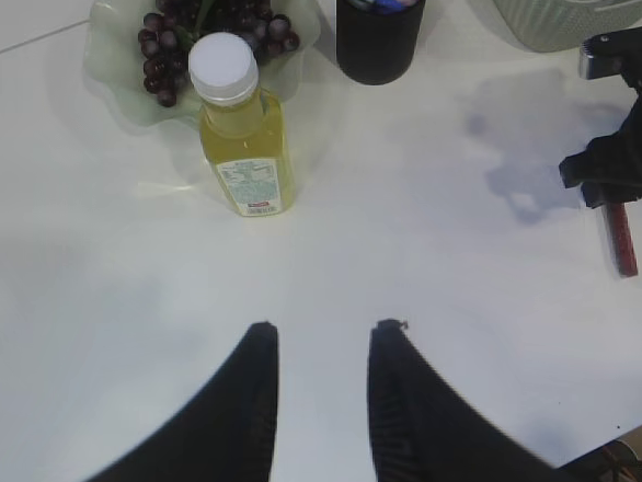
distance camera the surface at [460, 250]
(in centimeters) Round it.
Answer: 49
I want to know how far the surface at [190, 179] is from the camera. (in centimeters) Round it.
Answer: 51
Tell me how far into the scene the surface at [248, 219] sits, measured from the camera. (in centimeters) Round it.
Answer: 50
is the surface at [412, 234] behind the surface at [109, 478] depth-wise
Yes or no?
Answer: Yes
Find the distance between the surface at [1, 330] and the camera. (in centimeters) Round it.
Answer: 47
